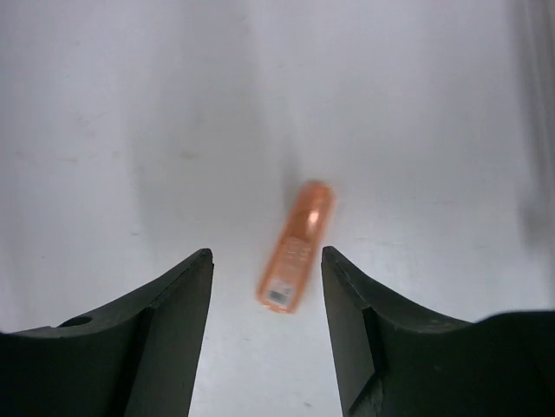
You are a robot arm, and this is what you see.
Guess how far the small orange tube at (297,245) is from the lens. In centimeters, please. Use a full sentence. In this image, the depth of the small orange tube at (297,245) is roughly 21.5 cm.
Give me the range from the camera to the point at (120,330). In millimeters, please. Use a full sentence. The point at (120,330) has a depth from the camera of 65 mm.
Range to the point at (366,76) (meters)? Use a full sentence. The point at (366,76) appears at a camera distance of 0.220 m.
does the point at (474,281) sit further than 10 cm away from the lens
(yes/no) Yes.
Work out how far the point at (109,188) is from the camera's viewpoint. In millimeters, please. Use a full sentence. The camera sees the point at (109,188) at a depth of 234 mm.
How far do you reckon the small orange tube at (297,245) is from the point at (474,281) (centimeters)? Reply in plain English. Straight-line distance, the small orange tube at (297,245) to the point at (474,281): 11.8 cm.
